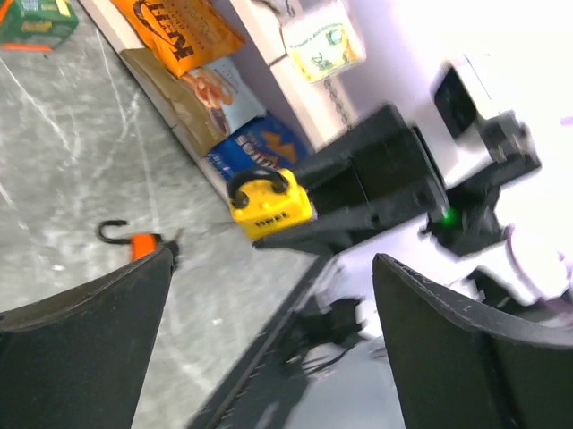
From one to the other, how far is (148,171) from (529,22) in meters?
0.717

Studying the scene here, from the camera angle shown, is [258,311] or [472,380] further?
[258,311]

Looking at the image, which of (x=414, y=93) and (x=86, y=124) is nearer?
(x=86, y=124)

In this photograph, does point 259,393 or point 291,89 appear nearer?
point 291,89

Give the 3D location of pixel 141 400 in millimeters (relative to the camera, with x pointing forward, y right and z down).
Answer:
(413, -171, 220)

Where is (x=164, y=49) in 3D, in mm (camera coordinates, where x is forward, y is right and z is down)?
(549, -191, -264)

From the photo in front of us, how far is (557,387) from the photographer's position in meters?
0.052

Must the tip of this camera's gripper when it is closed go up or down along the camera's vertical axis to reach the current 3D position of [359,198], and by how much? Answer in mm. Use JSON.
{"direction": "up", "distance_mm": 31}

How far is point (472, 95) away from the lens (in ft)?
0.660

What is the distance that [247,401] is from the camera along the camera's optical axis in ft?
1.785

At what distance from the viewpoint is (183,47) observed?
57.8 cm

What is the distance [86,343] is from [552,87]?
2.734ft

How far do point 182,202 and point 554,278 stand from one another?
0.528 metres

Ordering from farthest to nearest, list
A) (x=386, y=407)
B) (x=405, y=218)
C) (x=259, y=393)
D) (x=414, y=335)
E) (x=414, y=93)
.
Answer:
(x=386, y=407), (x=414, y=93), (x=259, y=393), (x=405, y=218), (x=414, y=335)

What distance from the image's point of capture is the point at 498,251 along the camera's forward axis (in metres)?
0.379

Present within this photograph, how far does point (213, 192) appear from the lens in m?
0.638

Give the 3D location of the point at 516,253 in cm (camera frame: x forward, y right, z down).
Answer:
(38.5, 25.6, 4.1)

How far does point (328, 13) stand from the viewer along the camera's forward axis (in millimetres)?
469

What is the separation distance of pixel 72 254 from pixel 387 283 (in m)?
0.394

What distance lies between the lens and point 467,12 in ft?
2.161

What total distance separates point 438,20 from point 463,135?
1.951ft

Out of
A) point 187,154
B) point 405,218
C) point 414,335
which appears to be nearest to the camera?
point 414,335

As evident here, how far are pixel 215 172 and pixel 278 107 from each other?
295 millimetres

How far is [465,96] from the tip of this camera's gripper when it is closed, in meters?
0.155

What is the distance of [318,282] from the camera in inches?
33.50

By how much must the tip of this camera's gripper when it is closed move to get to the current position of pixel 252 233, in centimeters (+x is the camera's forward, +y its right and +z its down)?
(7.6, -1.5, -0.7)

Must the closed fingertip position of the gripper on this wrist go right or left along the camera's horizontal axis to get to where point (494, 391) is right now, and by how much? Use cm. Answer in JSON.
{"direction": "right", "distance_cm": 4.3}
